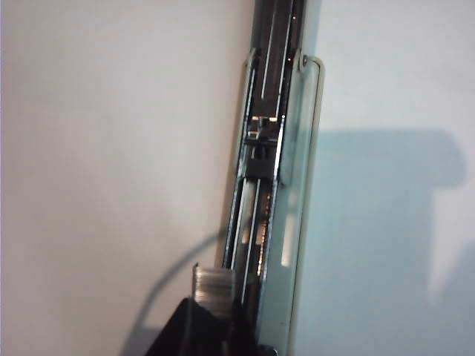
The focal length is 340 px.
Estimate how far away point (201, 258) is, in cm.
15.4
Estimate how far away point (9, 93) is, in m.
0.191
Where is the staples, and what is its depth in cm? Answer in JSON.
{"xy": [211, 287], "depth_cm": 10.0}
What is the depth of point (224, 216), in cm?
15.4
